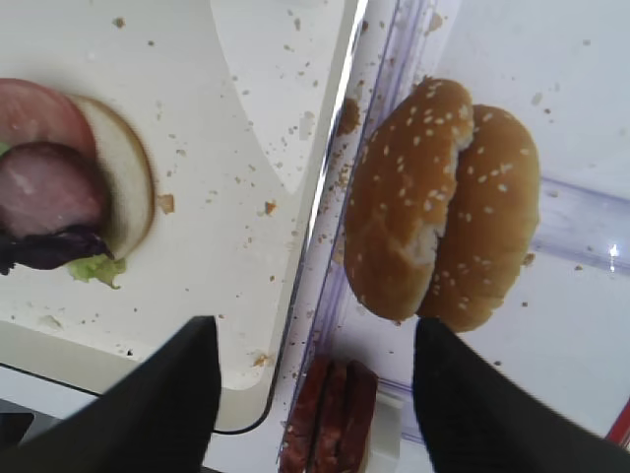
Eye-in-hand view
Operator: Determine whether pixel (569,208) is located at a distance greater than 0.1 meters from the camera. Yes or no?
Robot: Yes.
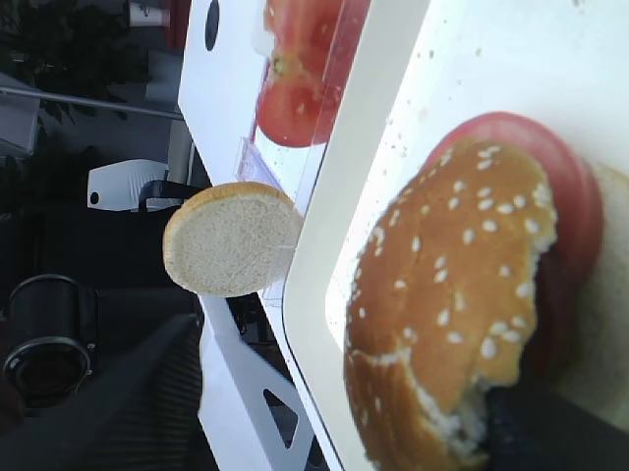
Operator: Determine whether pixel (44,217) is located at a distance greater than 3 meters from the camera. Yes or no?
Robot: No.
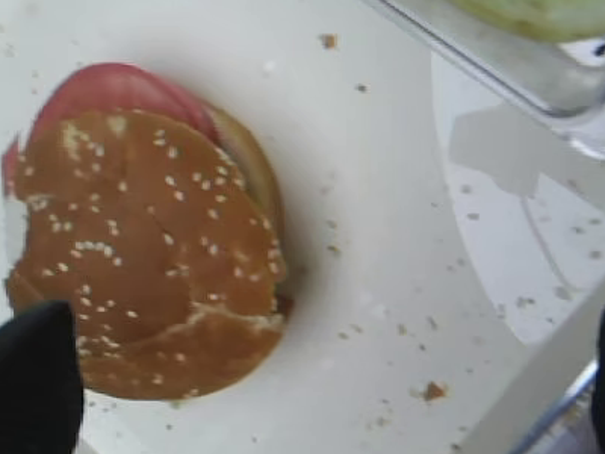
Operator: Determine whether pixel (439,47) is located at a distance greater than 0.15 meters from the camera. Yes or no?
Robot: Yes.
